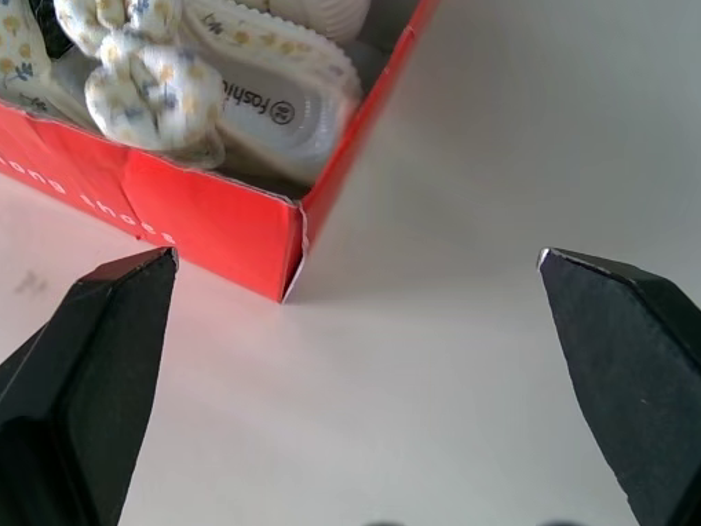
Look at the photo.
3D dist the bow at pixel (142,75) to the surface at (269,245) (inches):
2.3
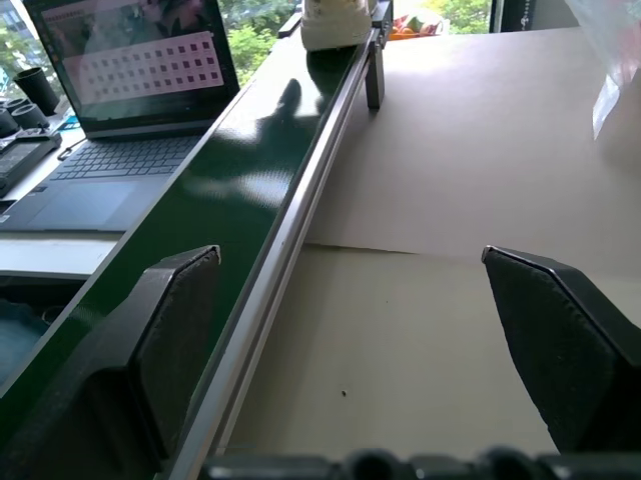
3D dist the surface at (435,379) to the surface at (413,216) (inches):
4.7
